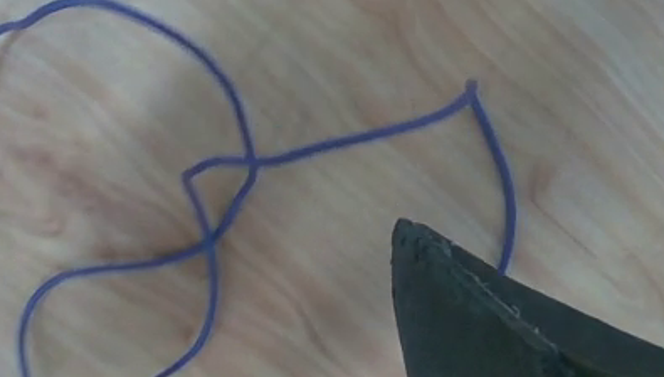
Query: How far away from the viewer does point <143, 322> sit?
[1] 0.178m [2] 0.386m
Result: [1]
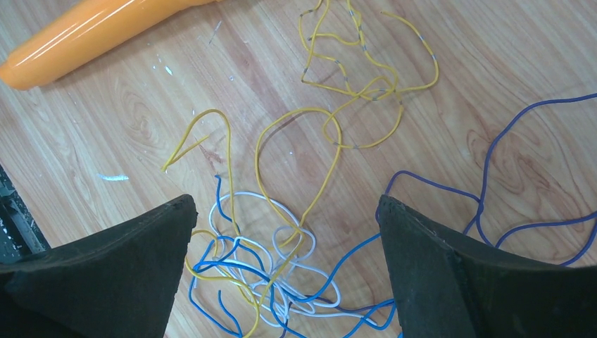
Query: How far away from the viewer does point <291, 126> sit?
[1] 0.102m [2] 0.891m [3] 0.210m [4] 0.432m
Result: [3]
